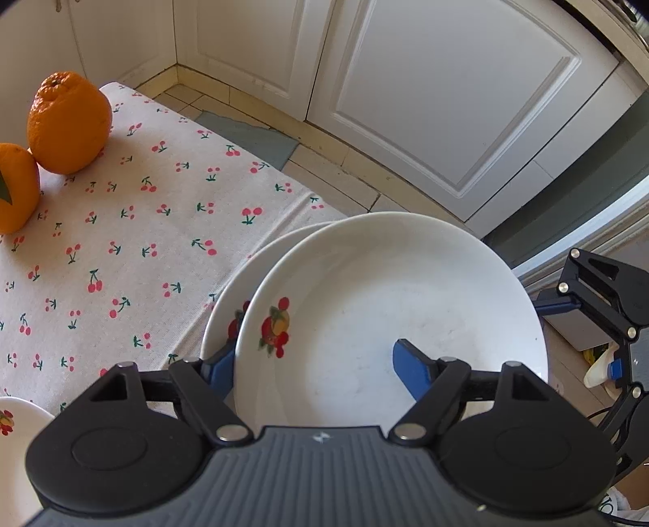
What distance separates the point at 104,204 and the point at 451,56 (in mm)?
679

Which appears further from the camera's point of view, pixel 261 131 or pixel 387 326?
pixel 261 131

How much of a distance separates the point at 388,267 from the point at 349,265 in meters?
0.02

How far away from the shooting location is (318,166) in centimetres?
94.6

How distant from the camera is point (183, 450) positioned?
50 millimetres

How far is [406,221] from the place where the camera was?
6.30 inches

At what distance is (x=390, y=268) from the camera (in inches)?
6.54

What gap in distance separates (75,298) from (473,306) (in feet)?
0.87

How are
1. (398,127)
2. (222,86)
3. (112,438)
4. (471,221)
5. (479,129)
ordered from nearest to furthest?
(112,438) → (479,129) → (398,127) → (471,221) → (222,86)

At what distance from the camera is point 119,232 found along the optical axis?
0.18m

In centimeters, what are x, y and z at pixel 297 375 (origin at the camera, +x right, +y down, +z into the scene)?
(-1.2, 5.1, 14.3)

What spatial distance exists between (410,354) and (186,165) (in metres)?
0.21

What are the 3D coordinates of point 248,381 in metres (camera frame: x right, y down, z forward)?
(-0.032, 0.048, 0.124)

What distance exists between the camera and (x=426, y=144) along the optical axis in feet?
2.36

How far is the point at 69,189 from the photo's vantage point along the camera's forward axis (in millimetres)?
187

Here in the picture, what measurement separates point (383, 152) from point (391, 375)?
2.605 ft

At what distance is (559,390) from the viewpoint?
20.5 centimetres

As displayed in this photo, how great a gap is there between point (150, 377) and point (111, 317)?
0.11 meters

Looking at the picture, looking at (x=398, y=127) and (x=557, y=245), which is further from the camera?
(x=398, y=127)

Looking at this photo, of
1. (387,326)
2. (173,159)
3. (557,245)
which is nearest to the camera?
(387,326)

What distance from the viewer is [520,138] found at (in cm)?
53.8

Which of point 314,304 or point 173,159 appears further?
point 173,159

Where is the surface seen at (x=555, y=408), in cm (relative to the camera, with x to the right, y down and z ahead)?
(6.1, 3.5, 5.5)
